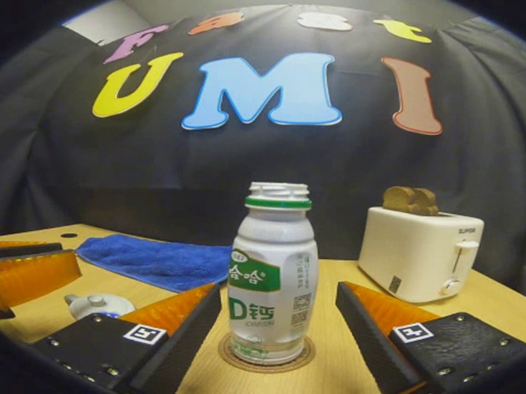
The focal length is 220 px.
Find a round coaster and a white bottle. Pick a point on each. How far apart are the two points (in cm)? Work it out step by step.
Round coaster: at (226, 354), depth: about 16.3 cm
White bottle: at (274, 252), depth: about 12.4 cm
Difference in the image plane: about 13.4 cm
Depth difference = 16.3 - 12.4 = 3.9 cm
Total distance = sqrt(difference in the image plane^2 + depth difference^2) = sqrt(13.4^2 + 3.9^2) = 14.0 cm
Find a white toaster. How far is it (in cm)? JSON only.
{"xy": [417, 255], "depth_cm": 23.1}
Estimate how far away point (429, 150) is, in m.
0.362
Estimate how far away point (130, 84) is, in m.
0.441
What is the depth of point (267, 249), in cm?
12.5
